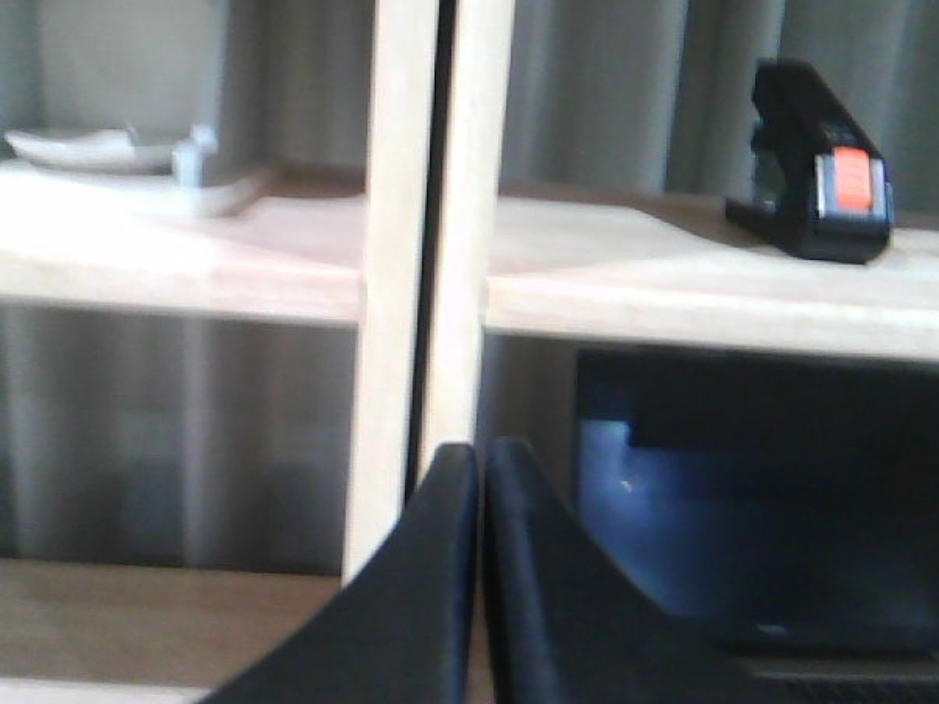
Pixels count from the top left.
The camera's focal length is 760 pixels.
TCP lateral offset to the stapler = Right: 16 centimeters.
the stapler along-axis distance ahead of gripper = 23 centimeters.
